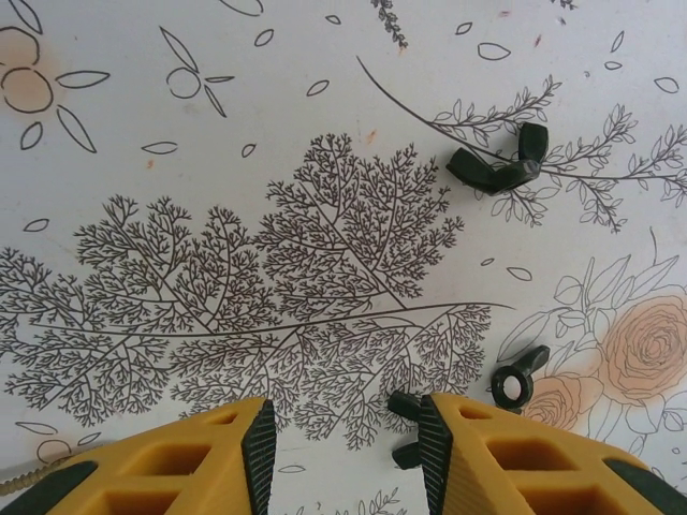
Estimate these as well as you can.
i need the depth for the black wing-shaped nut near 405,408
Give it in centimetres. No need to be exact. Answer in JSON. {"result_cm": 12}
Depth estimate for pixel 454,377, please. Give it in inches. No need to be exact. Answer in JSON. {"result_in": 5}
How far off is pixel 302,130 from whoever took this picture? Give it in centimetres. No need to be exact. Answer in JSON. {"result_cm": 10}
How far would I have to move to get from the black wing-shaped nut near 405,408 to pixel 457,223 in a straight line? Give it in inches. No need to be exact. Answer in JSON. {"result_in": 2}
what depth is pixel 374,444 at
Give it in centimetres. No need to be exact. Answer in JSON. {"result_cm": 13}
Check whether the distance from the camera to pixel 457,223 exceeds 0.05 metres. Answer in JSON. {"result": true}
